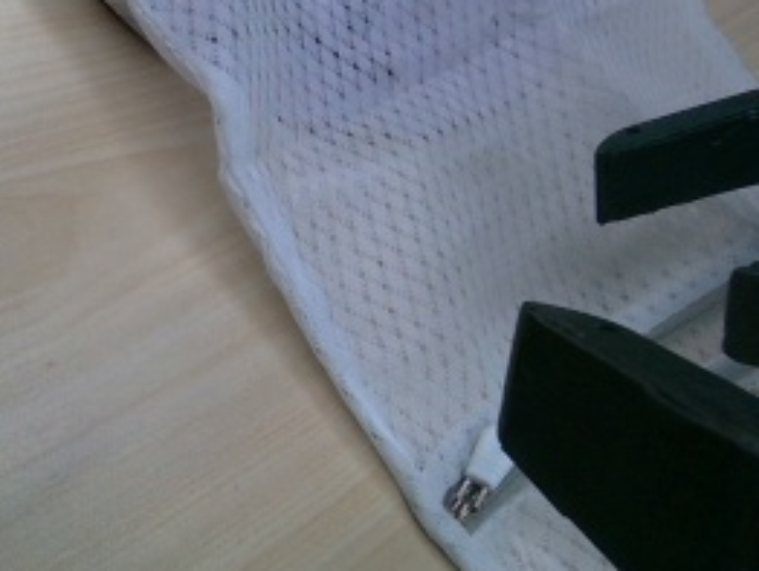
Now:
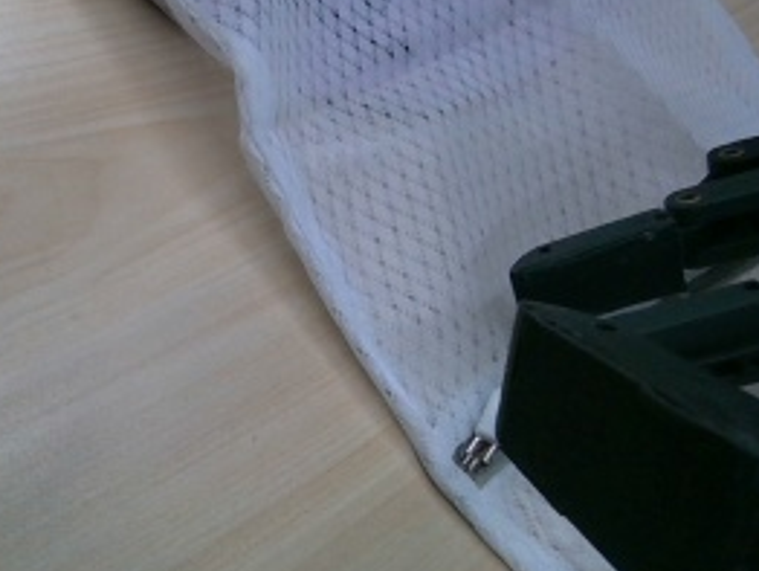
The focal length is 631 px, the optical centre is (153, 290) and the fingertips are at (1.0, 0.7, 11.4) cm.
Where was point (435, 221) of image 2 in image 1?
[422, 254]
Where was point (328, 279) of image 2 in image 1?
[312, 317]
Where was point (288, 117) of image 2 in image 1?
[268, 149]
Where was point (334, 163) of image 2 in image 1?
[317, 195]
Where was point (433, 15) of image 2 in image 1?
[416, 38]
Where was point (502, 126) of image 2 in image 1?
[489, 151]
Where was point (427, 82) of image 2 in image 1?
[412, 108]
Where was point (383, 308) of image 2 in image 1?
[369, 347]
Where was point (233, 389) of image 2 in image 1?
[215, 435]
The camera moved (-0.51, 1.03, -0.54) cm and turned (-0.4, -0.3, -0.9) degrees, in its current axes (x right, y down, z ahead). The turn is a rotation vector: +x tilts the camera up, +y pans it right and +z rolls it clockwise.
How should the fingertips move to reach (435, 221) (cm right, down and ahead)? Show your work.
Match in image 1: (422, 254)
Lens distortion: small
With the camera's turn undone = (422, 254) rotated by (0.4, 0.3, 0.9) degrees = (427, 254)
Shift in y = 254 - 221 = 33 px
Pixels from centre = 254 - 290 = -36 px
Depth = (focal length * move down - pixels from centre * move ahead) / shift = (631 * 1.03 - (-36) * (-0.54)) / 33 = (649.93 - 19.44) / 33 = 630.49 / 33 = 19.1 cm
Right of the camera = (x - centre x) * depth / focal length = (435 - 153) * 19.1 / 631 = 8.5 cm
Down from the camera = (y - centre y) * depth / focal length = (221 - 290) * 19.1 / 631 = -2.1 cm
From the fingertips = (right, down, depth) - fingertips = (8.5, -2.1, 19.1) - (1.0, 0.7, 11.4) = (7.5, -2.8, 7.7) cm
Would the fingertips close on that exact spot? no
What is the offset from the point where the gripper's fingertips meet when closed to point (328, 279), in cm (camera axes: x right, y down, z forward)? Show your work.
Match in image 1: (312, 317)
Lens distortion: small
With the camera's turn undone = (312, 317) rotated by (0.4, 0.3, 0.9) degrees = (315, 315)
Shift in y = 315 - 279 = 36 px
Pixels from centre = 315 - 290 = 25 px
Depth = (focal length * move down - pixels from centre * move ahead) / shift = (631 * 1.03 - 25 * (-0.54)) / 36 = (649.93 - (-13.5)) / 36 = 663.43 / 36 = 18.4 cm
Right of the camera = (x - centre x) * depth / focal length = (328 - 153) * 18.4 / 631 = 5.1 cm
Down from the camera = (y - centre y) * depth / focal length = (279 - 290) * 18.4 / 631 = -0.3 cm
From the fingertips = (right, down, depth) - fingertips = (5.1, -0.3, 18.4) - (1.0, 0.7, 11.4) = (4.1, -1.0, 7.0) cm
Would the fingertips close on that exact spot? no
